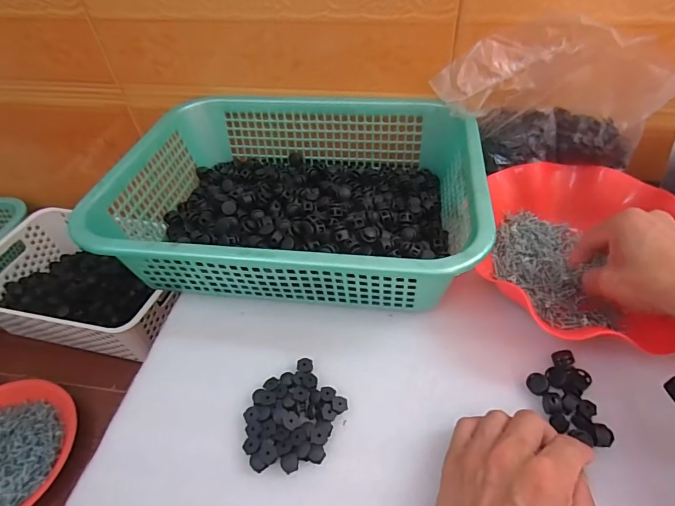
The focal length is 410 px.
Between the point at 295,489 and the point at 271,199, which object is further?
the point at 271,199

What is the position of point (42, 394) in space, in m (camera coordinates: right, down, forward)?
(-0.418, 0.202, 0.599)

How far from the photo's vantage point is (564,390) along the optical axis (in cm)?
34.6

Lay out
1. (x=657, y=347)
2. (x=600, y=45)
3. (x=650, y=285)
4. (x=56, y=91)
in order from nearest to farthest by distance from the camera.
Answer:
(x=650, y=285), (x=657, y=347), (x=600, y=45), (x=56, y=91)

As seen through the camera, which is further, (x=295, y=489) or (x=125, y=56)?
(x=125, y=56)

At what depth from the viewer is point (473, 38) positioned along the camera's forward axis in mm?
466

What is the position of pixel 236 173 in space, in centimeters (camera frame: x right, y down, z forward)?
(-13.4, -10.6, 55.7)

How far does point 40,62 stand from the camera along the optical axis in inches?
24.46

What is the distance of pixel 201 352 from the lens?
0.396m

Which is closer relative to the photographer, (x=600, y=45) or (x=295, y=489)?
(x=295, y=489)

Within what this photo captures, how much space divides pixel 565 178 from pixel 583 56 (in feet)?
0.428

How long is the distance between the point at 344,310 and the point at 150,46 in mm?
443

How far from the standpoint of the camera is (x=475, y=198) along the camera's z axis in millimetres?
375

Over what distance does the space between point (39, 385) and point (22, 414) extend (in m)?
0.041

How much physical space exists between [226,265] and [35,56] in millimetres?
504

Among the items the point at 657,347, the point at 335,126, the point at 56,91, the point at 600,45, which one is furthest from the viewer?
the point at 56,91

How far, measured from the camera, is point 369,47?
1.633 ft

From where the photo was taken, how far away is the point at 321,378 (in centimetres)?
36.5

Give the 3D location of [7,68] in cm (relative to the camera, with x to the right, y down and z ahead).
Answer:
(-52.2, -29.2, 66.8)

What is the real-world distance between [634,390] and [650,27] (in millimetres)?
369

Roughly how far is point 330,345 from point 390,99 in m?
0.325

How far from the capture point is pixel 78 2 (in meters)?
0.532

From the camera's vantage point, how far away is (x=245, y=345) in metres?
0.399
